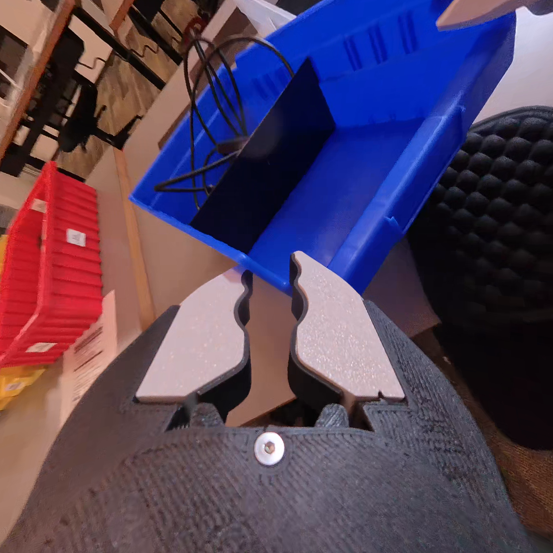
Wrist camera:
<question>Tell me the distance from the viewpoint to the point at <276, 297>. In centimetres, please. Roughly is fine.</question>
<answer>31</answer>
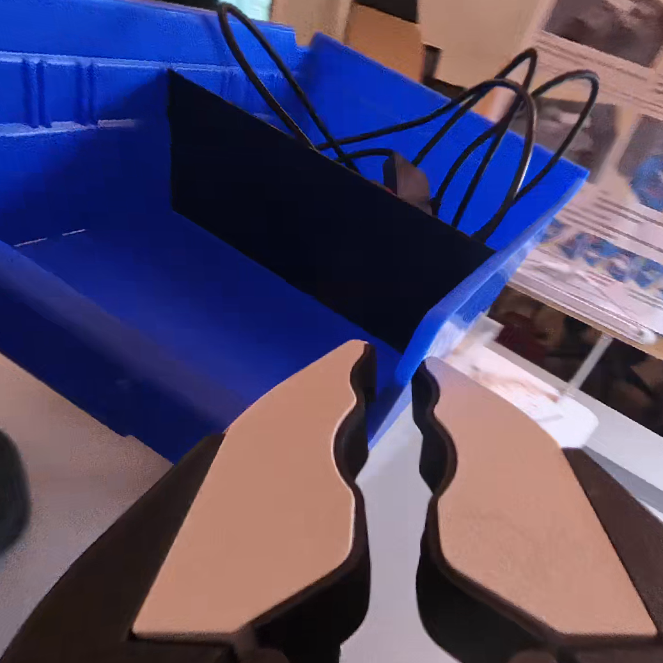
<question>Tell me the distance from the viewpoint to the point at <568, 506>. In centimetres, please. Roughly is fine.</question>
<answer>7</answer>
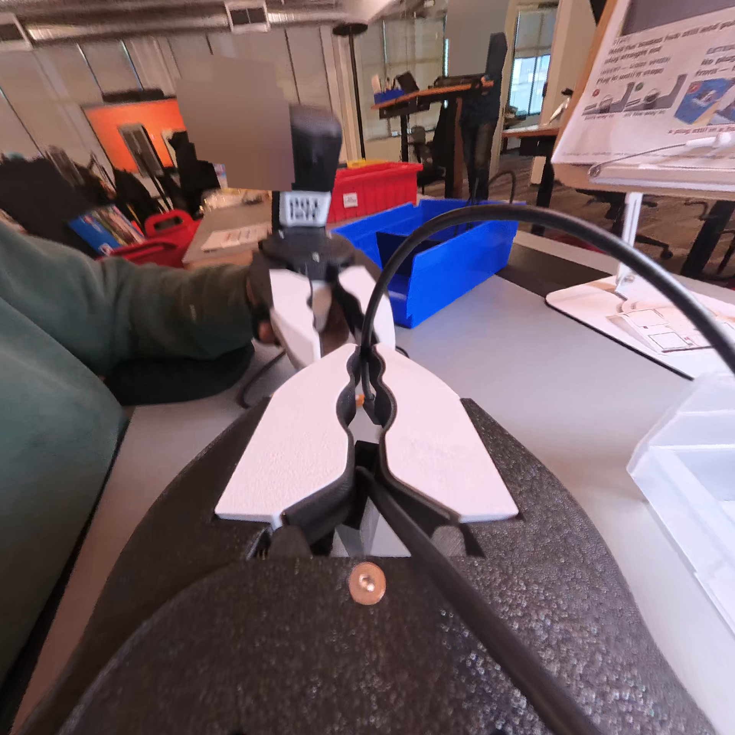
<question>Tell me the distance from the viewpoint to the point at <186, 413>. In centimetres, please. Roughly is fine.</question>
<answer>34</answer>
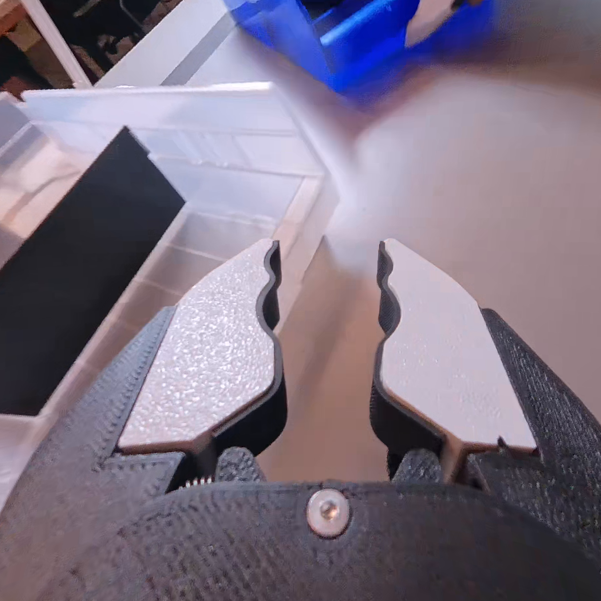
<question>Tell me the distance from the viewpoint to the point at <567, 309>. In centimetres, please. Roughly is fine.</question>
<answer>17</answer>
